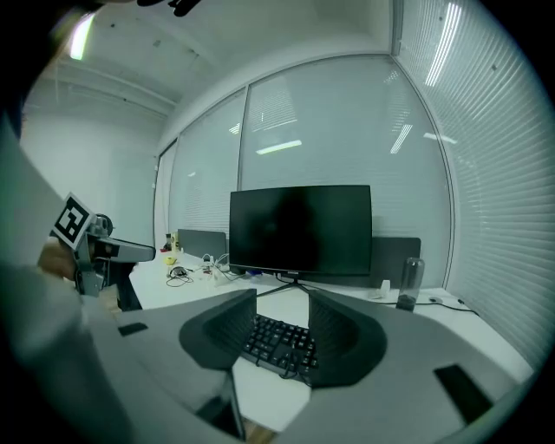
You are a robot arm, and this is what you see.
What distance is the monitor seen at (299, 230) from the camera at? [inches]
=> ~20.0 in.
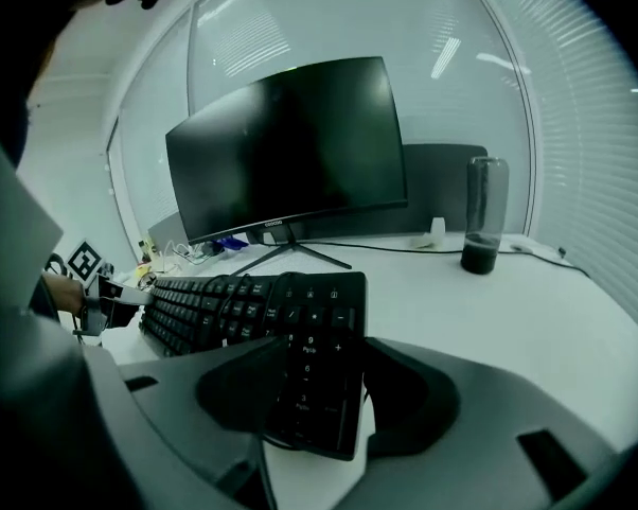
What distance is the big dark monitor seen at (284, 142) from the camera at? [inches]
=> ~11.7 in.
